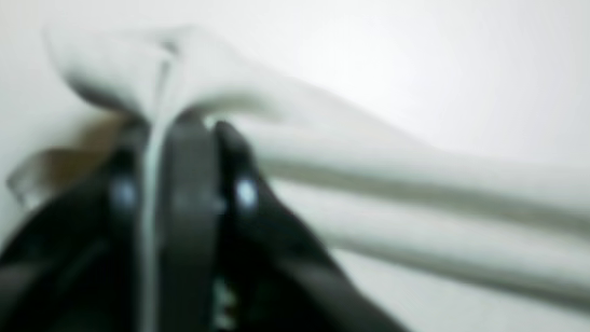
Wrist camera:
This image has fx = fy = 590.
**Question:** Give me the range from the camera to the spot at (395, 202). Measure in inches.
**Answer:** 6.7 in

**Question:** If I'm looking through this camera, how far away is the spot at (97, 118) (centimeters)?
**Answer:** 19.3 cm

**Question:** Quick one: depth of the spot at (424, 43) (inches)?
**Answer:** 7.9 in

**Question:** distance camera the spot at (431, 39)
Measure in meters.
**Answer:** 0.202 m

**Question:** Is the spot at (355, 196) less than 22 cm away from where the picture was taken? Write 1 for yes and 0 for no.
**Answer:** 1

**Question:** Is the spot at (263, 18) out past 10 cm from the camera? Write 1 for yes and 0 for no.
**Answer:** 1

